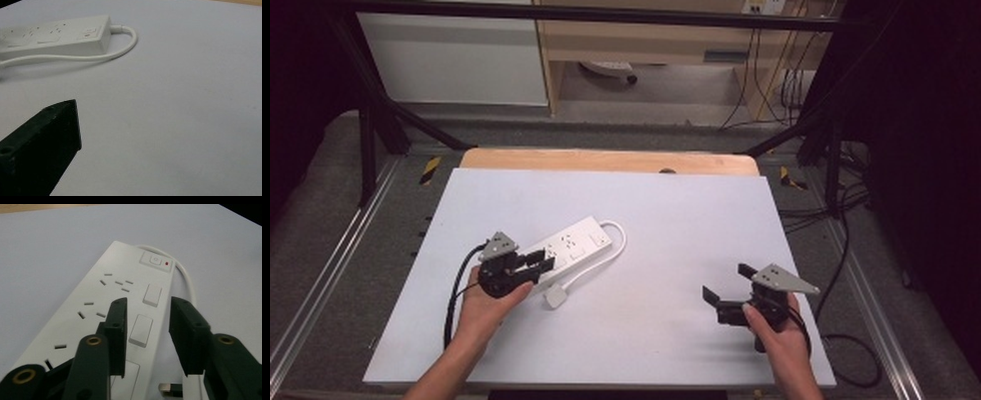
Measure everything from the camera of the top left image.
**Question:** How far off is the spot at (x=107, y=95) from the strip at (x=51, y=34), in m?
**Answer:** Approximately 0.159 meters.

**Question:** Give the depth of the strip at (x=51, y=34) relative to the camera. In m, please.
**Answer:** The depth is 0.339 meters.

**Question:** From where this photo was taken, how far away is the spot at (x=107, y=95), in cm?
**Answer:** Looks like 24.6 centimeters.

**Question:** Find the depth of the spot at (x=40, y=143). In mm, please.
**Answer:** Maybe 74 millimeters.

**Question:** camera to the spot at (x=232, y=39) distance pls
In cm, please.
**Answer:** 27.6 centimeters or so.

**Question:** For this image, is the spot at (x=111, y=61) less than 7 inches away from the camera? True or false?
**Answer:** false

